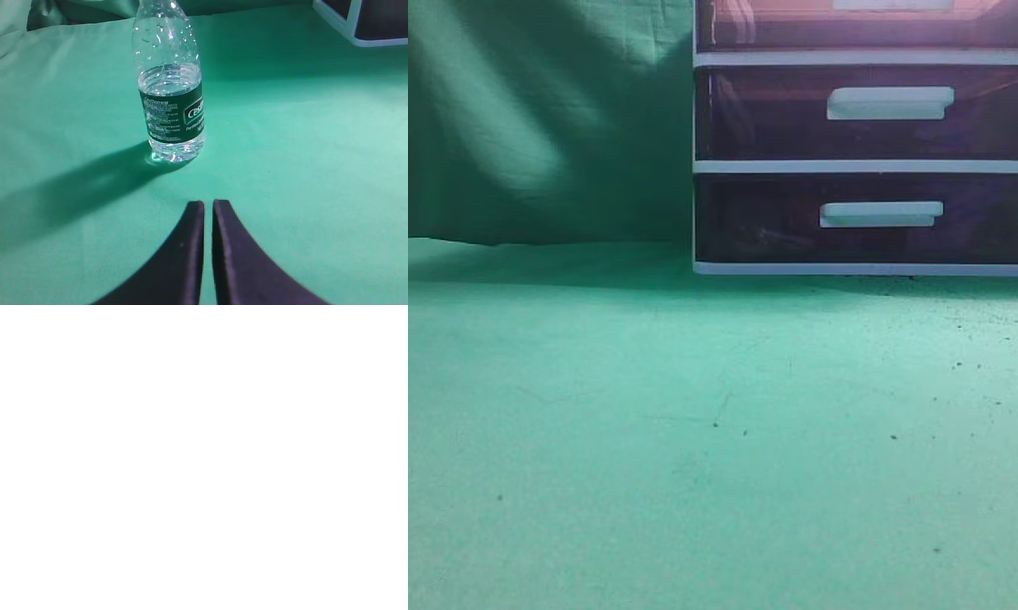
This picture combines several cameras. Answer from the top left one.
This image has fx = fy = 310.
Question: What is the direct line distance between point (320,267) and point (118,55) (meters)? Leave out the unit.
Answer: 0.462

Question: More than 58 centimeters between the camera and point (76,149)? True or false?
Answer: false

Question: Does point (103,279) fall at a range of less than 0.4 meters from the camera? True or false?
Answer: true

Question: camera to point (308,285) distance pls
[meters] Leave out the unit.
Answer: 0.223

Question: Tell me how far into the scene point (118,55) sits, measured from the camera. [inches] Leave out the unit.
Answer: 21.5

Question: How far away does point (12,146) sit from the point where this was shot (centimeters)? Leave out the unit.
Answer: 36.1

